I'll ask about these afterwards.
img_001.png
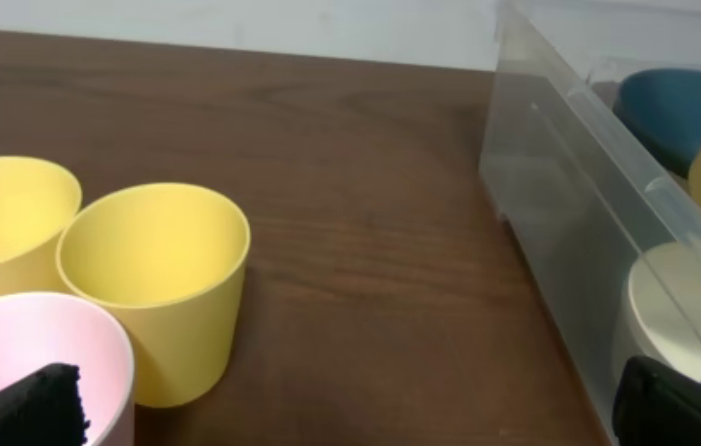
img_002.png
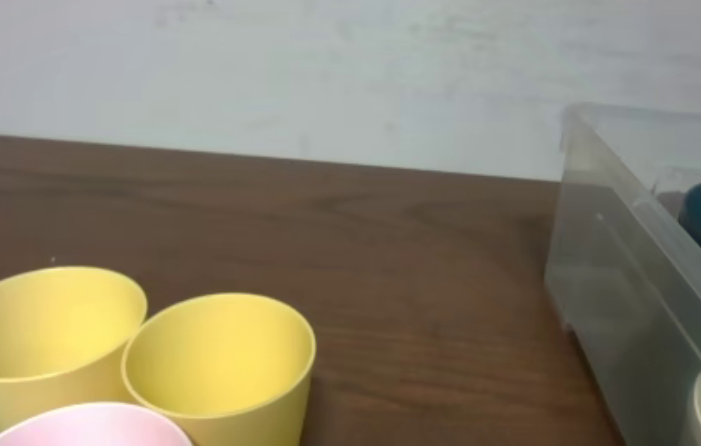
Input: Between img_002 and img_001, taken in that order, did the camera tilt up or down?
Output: Down
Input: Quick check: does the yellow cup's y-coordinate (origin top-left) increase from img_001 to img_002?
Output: Yes
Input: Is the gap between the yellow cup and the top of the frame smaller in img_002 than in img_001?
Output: No
